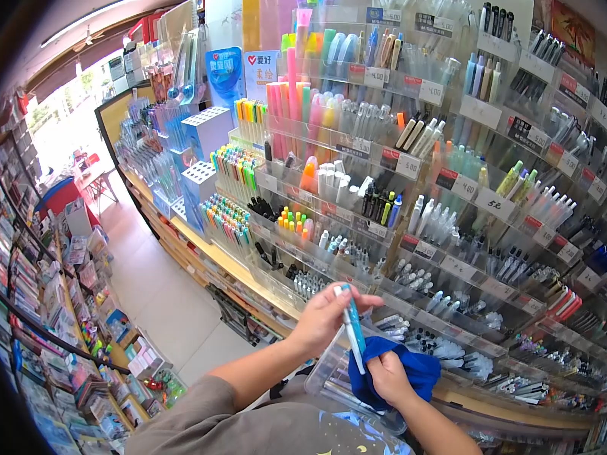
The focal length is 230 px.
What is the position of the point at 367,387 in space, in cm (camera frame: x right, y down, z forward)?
(9.5, 25.9, 30.2)

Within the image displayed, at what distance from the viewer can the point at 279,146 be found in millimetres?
420

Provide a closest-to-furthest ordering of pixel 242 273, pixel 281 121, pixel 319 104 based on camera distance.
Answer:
pixel 319 104 → pixel 281 121 → pixel 242 273

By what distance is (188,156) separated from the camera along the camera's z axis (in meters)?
0.722

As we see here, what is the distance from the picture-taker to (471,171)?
238mm

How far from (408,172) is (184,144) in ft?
2.463

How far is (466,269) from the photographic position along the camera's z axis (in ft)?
0.898

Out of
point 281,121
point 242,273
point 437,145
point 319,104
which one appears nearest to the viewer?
point 437,145

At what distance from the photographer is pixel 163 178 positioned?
2.512ft

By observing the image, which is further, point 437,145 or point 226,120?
point 226,120

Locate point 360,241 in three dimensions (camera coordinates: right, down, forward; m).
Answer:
(0.094, 0.024, 0.381)

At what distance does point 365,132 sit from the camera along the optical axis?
0.292m

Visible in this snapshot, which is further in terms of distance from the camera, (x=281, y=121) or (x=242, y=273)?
(x=242, y=273)

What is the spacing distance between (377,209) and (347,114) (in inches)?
5.68

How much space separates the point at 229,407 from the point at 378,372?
8.33 inches

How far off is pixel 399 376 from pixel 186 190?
0.708 m

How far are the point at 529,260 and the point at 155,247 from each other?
104.64 inches

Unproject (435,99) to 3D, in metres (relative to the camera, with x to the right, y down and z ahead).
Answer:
(0.163, -0.166, 0.231)

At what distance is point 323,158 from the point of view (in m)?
0.377

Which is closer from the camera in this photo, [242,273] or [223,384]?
[223,384]

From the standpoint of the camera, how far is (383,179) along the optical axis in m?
0.329

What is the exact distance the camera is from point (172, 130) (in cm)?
69.7

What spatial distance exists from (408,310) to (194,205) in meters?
0.626
